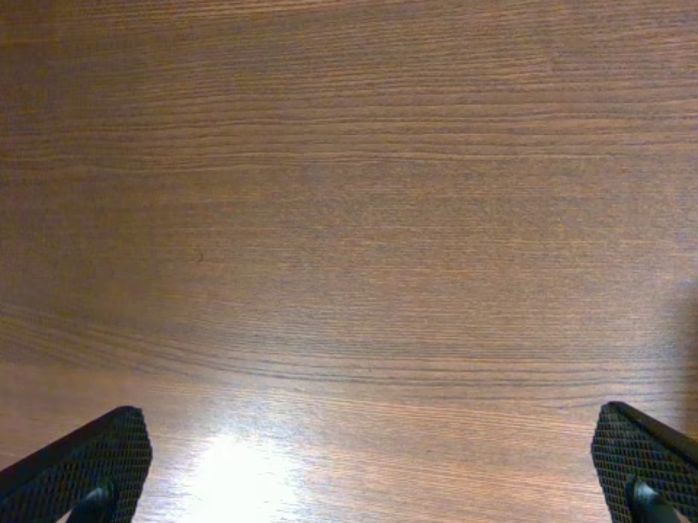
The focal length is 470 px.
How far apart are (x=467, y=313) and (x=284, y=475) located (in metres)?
0.207

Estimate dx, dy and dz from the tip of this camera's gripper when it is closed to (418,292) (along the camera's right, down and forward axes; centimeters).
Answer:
(4.5, -1.2, 23.7)

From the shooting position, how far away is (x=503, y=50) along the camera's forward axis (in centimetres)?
28.9

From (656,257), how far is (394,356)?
0.607ft

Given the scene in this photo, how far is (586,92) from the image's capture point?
0.280 meters

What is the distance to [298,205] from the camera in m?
0.346

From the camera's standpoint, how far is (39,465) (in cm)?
7.0

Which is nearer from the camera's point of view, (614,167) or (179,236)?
(614,167)

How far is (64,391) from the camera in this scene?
0.444 metres

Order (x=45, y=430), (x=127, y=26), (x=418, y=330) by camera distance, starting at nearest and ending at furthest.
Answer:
(x=418, y=330)
(x=127, y=26)
(x=45, y=430)

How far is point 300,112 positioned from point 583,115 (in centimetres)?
18.7

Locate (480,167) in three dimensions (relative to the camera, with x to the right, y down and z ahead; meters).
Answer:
(0.086, -0.061, 0.305)

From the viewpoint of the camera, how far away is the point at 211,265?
0.376 m

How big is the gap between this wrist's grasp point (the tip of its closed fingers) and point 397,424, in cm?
27.6

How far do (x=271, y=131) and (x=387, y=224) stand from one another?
0.107 m

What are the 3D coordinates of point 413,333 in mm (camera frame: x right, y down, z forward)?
(47, 52, 338)

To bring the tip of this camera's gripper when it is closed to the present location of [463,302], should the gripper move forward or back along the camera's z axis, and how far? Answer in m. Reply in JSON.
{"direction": "forward", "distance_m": 0.228}

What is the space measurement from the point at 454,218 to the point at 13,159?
0.372m

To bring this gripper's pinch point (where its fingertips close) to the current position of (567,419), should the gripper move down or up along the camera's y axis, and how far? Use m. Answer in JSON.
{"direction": "down", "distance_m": 0.075}

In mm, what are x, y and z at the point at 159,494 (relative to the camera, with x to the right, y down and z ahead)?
(-171, 212, 434)

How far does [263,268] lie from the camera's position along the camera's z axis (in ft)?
1.191

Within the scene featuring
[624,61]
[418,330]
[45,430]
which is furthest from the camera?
[45,430]

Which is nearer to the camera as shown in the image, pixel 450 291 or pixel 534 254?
pixel 534 254

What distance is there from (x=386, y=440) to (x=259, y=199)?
206mm

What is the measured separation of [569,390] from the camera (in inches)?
12.32

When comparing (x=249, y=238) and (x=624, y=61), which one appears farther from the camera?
(x=249, y=238)

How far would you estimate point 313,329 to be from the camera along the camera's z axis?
36.0cm
